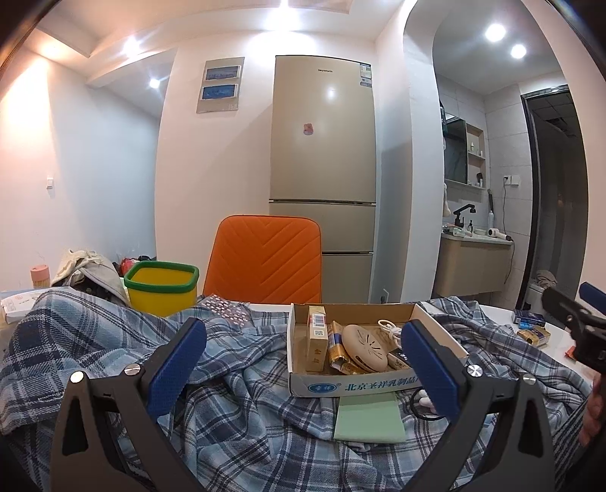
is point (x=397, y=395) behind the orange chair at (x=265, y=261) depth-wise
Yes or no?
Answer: No.
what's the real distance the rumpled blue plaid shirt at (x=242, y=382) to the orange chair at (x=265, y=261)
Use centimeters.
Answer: 48.5 centimetres.
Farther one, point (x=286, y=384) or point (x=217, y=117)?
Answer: Point (x=217, y=117).
